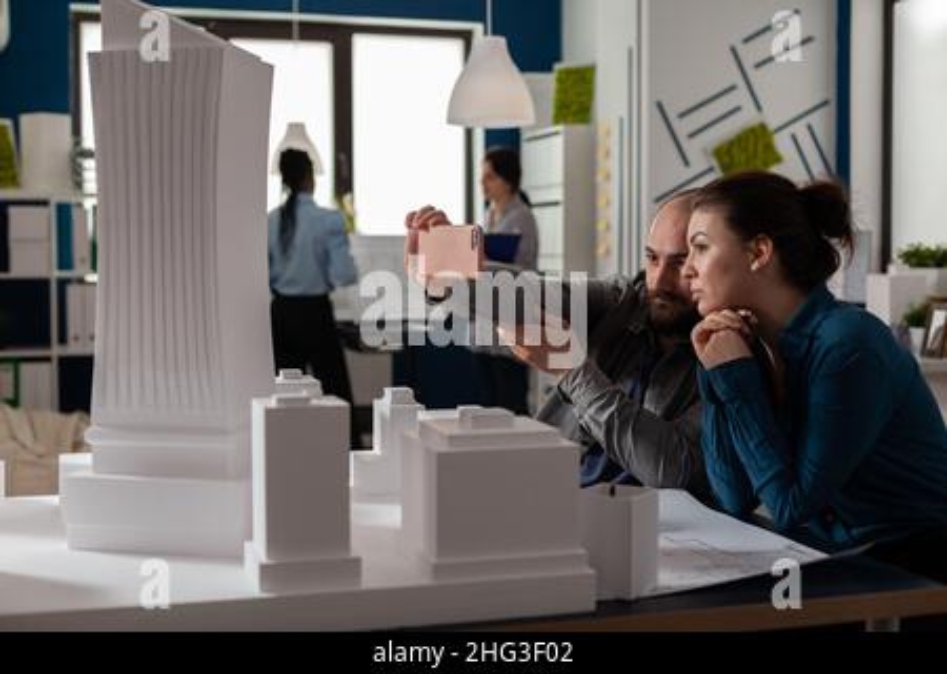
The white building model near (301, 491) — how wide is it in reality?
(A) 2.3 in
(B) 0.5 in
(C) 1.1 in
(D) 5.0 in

(D) 5.0 in

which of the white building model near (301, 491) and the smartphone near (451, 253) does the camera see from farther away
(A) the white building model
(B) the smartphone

(B) the smartphone

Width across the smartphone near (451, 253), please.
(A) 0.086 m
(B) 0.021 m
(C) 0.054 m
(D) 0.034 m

(A) 0.086 m

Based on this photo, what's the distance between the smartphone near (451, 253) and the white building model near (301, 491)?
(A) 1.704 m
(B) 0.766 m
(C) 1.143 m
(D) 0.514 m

(B) 0.766 m

